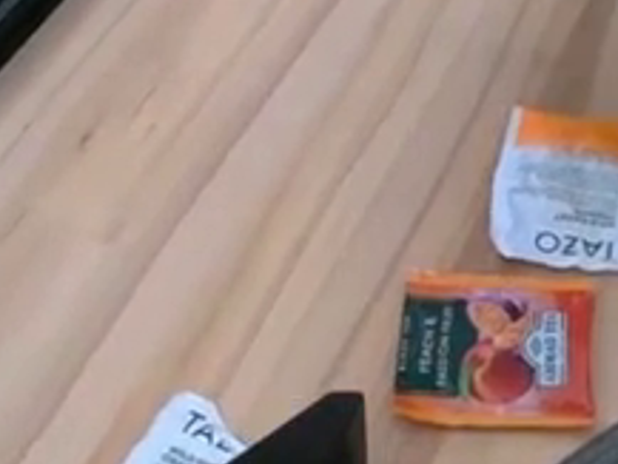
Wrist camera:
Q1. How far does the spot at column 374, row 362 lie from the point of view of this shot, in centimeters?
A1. Around 35.9 centimeters.

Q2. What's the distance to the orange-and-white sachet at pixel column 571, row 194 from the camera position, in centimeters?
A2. Around 38.0 centimeters.

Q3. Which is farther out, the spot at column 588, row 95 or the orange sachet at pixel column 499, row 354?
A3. The spot at column 588, row 95.

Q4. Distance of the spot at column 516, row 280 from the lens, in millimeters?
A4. Around 364 millimeters.

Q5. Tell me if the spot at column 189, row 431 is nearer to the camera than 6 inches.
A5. No.

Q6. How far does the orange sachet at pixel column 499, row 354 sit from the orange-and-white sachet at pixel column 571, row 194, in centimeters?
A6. Around 8.0 centimeters.

